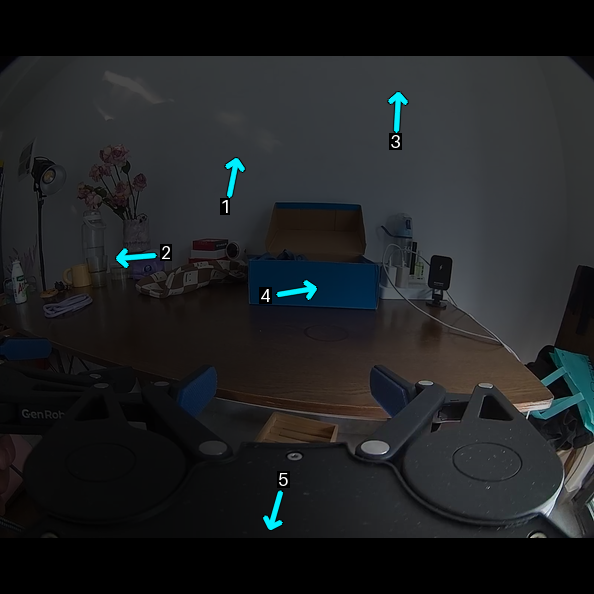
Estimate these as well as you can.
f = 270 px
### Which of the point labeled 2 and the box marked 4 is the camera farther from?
point labeled 2

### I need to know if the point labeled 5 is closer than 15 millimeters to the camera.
No.

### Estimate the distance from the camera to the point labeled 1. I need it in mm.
966

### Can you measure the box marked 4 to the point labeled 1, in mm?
687

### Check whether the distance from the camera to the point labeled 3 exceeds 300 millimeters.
Yes.

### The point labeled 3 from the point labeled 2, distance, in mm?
1382

